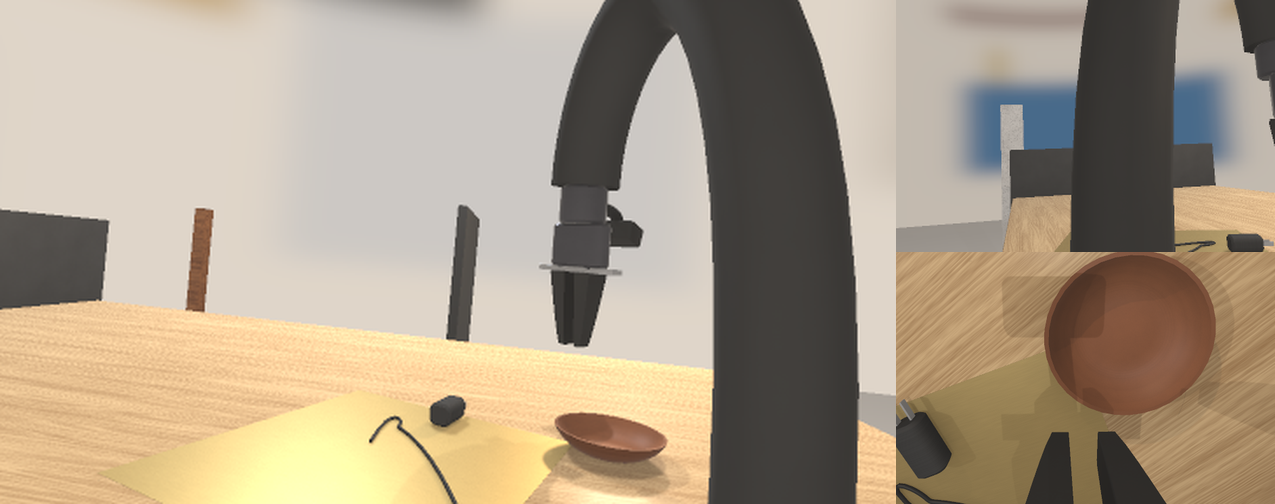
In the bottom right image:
Operator: State the distance between the gripper fingertips and the plug. In centimetres, please.
Robot: 15.2 cm
